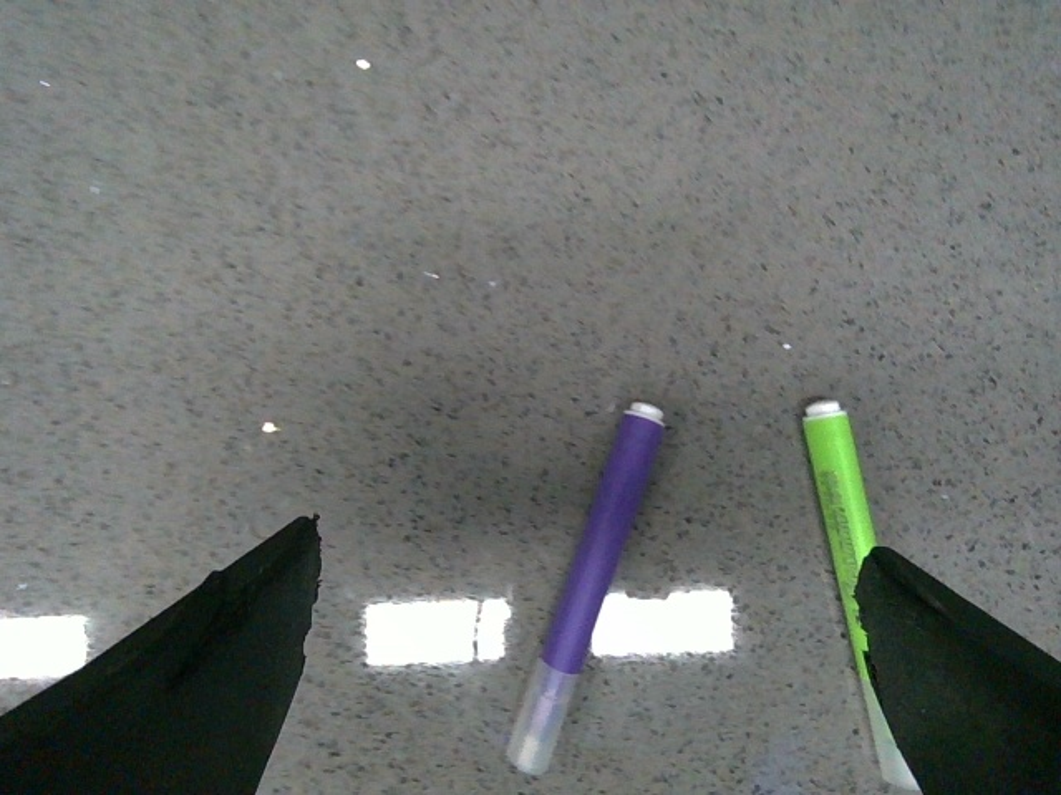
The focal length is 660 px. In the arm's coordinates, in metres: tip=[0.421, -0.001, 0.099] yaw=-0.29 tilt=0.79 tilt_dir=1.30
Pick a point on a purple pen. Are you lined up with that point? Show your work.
Purple pen: pixel (624, 479)
Where the gripper would land if it went straight down: (552, 567)
Gap right in the image ≈ 0.024 m
Gap up in the image ≈ 0.030 m
Image right, in the arm's axes = (cos(yaw), sin(yaw)) = (cos(-0.29), sin(-0.29)) = (0.958, -0.286)
Image up, in the arm's axes = (-sin(yaw), cos(yaw)) = (0.286, 0.958)
Move = gap right · image right + gap up · image up = 0.024 · (0.958, -0.286) + 0.030 · (0.286, 0.958) = (0.032, 0.022) m
Target = tip + move = (0.421, -0.001) + (0.032, 0.022) = (0.453, 0.021) m
Length of the move = √(0.032² + 0.022²) = 0.039 m
Lined up (within 0.02 m)? 0.039 ≥ 0.02, so no
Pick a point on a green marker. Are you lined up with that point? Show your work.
Green marker: pixel (826, 426)
Where the gripper would land if it went straight down: (552, 567)
Gap right in the image ≈ 0.099 m
Gap up in the image ≈ 0.050 m
Image right, in the arm's axes = (cos(yaw), sin(yaw)) = (cos(-0.29), sin(-0.29)) = (0.958, -0.286)
Image up, in the arm's axes = (-sin(yaw), cos(yaw)) = (0.286, 0.958)
Move = gap right · image right + gap up · image up = 0.099 · (0.958, -0.286) + 0.050 · (0.286, 0.958) = (0.109, 0.020) m
Target = tip + move = (0.421, -0.001) + (0.109, 0.020) = (0.530, 0.019) m
Length of the move = √(0.109² + 0.020²) = 0.111 m
Lined up (within 0.02 m)? 0.111 ≥ 0.02, so no
